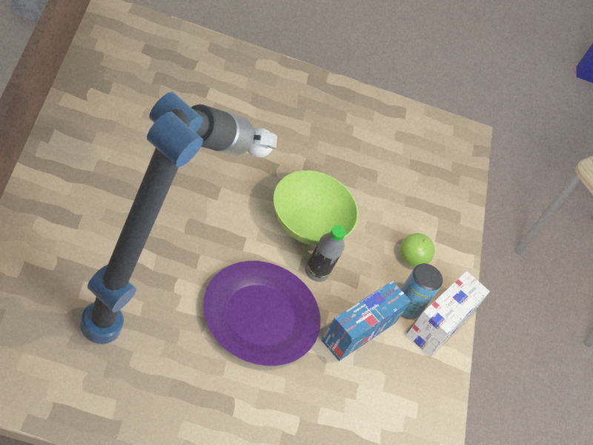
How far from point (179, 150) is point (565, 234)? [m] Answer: About 2.39 meters, straight-line.
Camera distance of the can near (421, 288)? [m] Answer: The depth is 2.26 meters.
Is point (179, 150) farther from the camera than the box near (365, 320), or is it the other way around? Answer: The box near (365, 320) is further.
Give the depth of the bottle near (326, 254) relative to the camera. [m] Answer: It's roughly 2.26 meters from the lens.
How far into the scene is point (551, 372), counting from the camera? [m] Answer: The depth is 3.46 meters.
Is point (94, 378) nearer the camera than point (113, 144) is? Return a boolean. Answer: True
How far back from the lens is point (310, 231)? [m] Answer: 2.41 meters or so.
